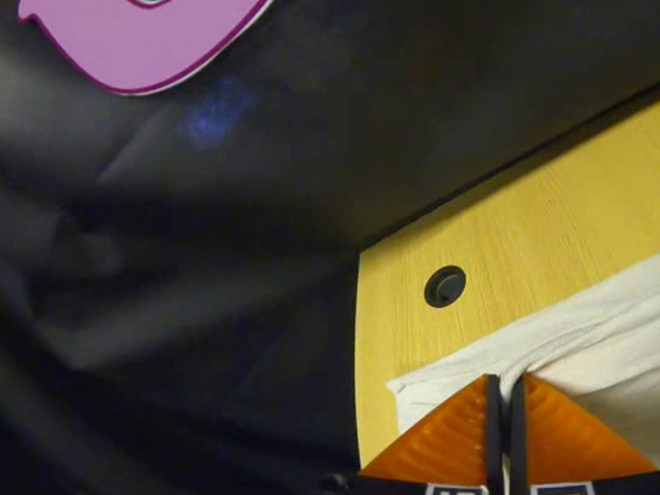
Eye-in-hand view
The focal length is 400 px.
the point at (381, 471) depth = 85 mm
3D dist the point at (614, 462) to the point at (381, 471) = 58 mm
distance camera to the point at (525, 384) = 116 mm
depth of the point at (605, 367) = 117 mm
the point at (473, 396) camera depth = 115 mm
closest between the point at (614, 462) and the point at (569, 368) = the point at (614, 462)
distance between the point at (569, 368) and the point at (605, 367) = 15 mm
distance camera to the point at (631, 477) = 51 mm
